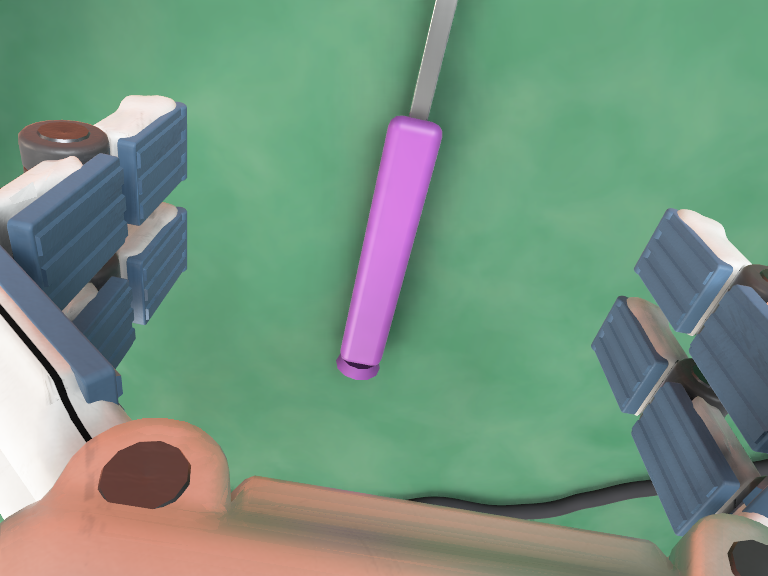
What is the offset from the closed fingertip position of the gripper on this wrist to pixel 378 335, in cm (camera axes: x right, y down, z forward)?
(-1.1, 3.7, 12.3)

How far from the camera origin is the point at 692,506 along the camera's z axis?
4.38 inches

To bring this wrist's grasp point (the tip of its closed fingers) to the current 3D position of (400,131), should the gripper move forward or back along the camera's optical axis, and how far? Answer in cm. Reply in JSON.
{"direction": "forward", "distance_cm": 6.5}

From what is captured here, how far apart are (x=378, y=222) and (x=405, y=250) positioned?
1.8 centimetres

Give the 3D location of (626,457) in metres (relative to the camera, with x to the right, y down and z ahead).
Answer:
(0.153, 0.107, 0.347)

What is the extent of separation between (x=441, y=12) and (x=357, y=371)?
17.1cm

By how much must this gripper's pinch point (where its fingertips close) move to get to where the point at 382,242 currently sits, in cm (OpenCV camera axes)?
(-0.9, -0.7, 9.3)

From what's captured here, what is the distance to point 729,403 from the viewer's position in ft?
0.349

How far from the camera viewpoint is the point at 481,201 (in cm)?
25.2

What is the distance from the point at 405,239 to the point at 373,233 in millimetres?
14

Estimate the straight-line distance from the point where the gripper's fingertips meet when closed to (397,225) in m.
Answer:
0.089

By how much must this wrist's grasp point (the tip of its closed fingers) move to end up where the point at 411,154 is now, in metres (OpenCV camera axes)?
(0.003, -0.040, 0.070)

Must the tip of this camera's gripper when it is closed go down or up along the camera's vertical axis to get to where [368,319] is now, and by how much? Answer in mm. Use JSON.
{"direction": "down", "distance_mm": 29}

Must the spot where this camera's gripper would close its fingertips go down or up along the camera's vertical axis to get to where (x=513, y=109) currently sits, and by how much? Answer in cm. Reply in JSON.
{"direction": "up", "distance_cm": 6.1}

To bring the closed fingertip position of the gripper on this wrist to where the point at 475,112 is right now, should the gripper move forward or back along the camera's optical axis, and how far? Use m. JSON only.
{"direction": "forward", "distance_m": 0.082}

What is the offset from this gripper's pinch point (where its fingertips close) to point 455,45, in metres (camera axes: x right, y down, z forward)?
(0.020, -0.082, 0.067)

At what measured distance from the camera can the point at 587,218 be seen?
0.255 m

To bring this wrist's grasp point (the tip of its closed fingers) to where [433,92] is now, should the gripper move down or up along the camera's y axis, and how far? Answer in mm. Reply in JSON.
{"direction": "up", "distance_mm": 61}

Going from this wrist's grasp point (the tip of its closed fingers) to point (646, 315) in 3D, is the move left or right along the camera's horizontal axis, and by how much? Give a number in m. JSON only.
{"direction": "right", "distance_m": 0.062}

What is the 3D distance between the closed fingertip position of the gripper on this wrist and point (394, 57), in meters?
0.106
